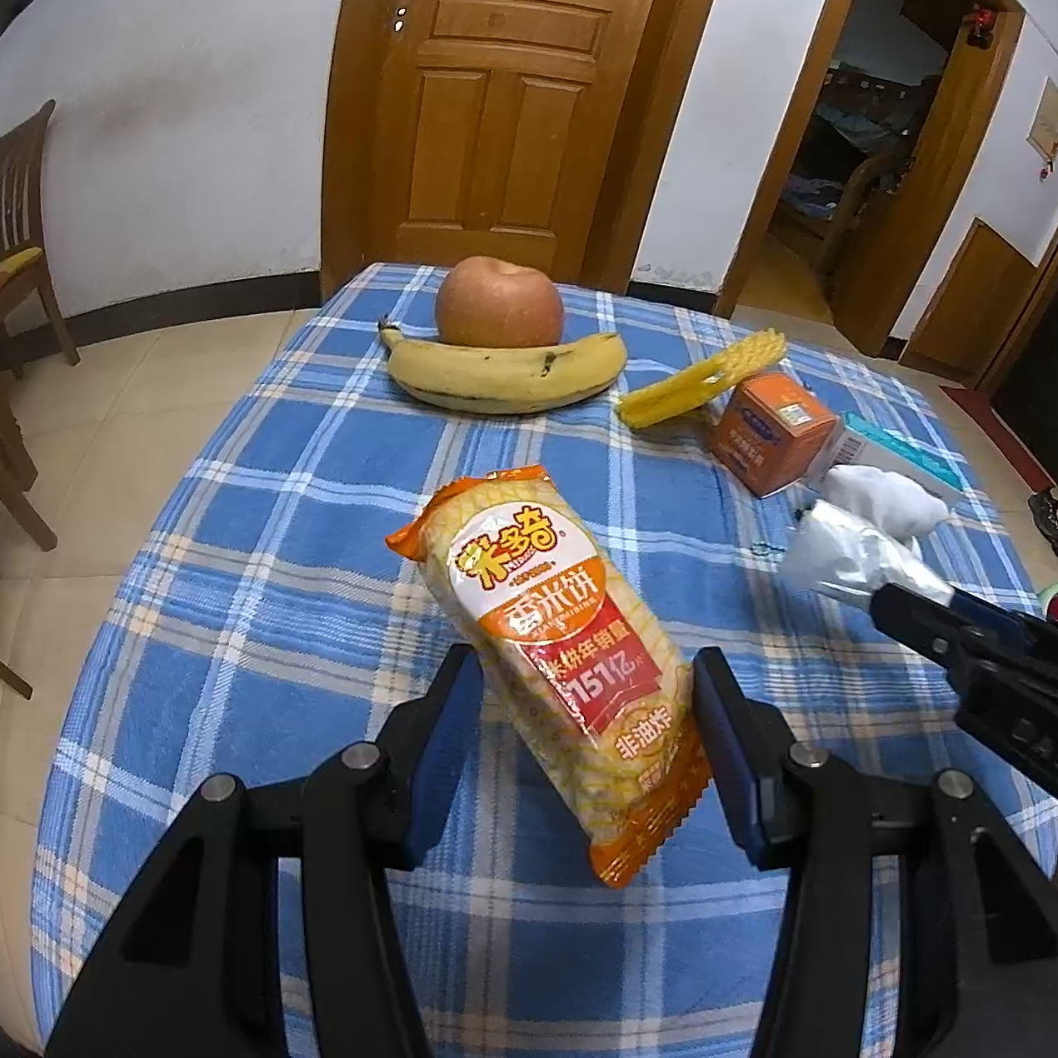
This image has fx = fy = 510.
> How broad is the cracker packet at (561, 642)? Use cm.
4.0cm
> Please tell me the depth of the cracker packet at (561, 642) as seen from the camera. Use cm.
10.7cm
